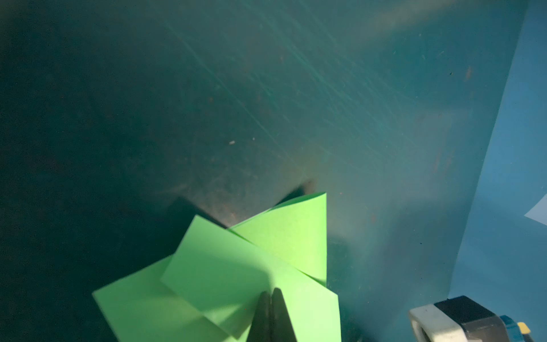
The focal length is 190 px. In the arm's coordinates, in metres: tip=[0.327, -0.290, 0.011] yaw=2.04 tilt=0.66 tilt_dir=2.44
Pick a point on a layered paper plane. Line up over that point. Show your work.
Layered paper plane: pixel (224, 266)
Going straight down, the gripper lands at: (266, 285)
Error right in the image ~ -0.023 m
Error up in the image ~ 0.024 m
Image right, in the arm's axes = (cos(yaw), sin(yaw)) = (cos(2.04), sin(2.04)) = (-0.452, 0.892)
Image up, in the arm's axes = (-sin(yaw), cos(yaw)) = (-0.892, -0.452)
Move = error right * image right + error up * image up = -0.023 * (-0.452, 0.892) + 0.024 * (-0.892, -0.452) = (-0.011, -0.031) m
New position = tip + move = (0.327, -0.290) + (-0.011, -0.031) = (0.316, -0.321) m
Length of the move = sqrt((-0.011)**2 + (-0.031)**2) = 0.033 m
Already lined up (within 0.02 m)? 0.033 >= 0.02, so no
